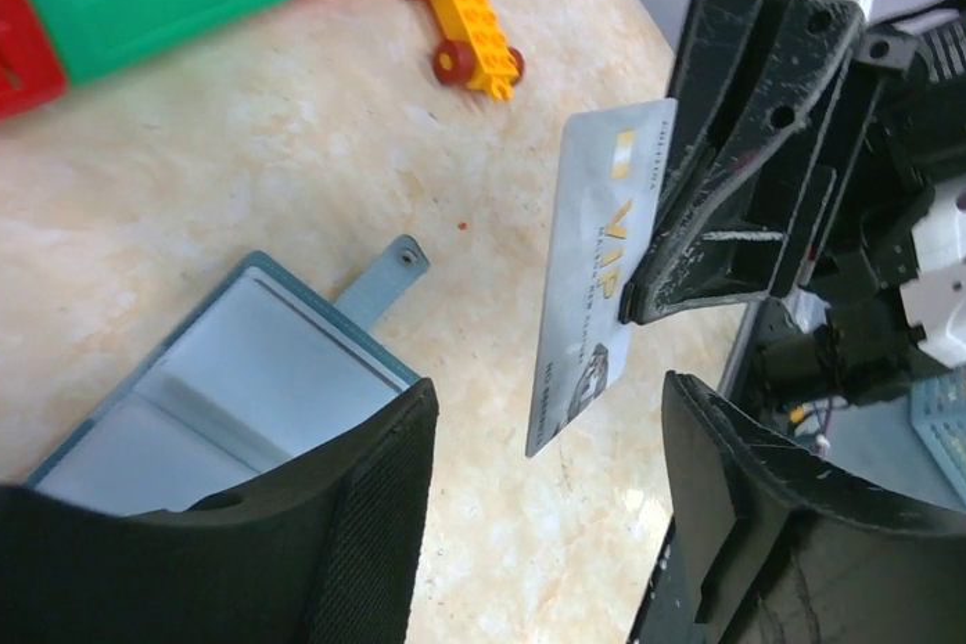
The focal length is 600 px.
[request] Side of the white credit card near (x=616, y=139) with respect to the end effector: left or right?
[reply] right
[request] How much further along its pointing direction must the tool tip go to reach the level of the white credit card near (x=616, y=139) (centimeters)? A rough figure will do.
[reply] 3cm
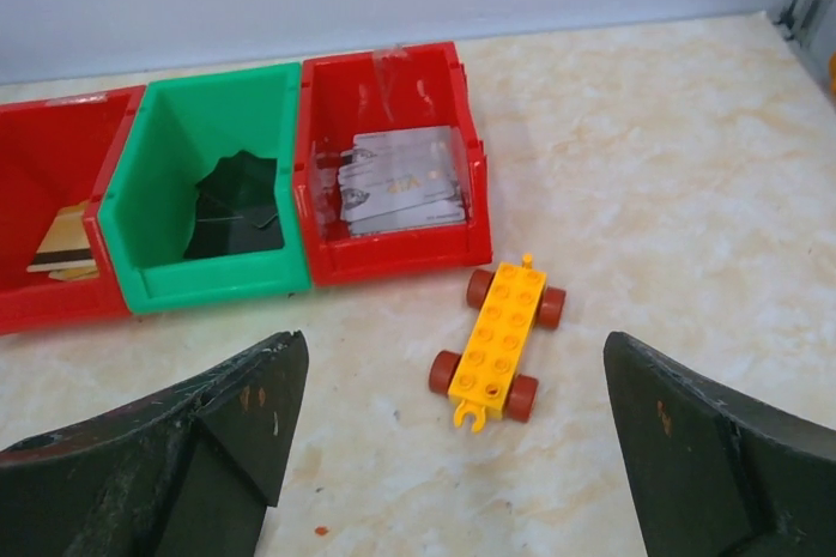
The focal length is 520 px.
[request] Side of the green bin near (x=212, y=114) with respect to the end effector: left or right?
[reply] left
[request] How much further along its pointing direction must the tool tip go to reach the level of the green bin near (x=212, y=114) (centimeters)? A rough figure will do.
[reply] 29cm
